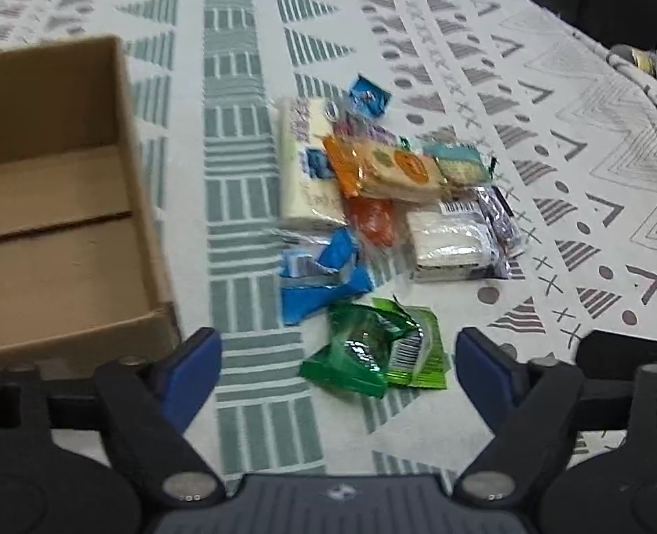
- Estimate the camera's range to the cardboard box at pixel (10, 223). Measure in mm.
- Roughly 290 mm.
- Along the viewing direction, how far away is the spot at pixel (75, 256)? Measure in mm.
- Roughly 293 mm.
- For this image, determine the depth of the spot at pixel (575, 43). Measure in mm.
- Roughly 541 mm.
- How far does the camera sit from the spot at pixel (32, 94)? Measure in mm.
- Roughly 281 mm.
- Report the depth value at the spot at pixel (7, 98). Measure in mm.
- Roughly 274 mm.
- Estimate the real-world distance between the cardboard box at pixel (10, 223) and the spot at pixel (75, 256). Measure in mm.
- Roughly 56 mm.
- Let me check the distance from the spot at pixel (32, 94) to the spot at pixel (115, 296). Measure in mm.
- Roughly 145 mm.
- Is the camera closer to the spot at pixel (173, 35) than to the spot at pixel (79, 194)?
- No.
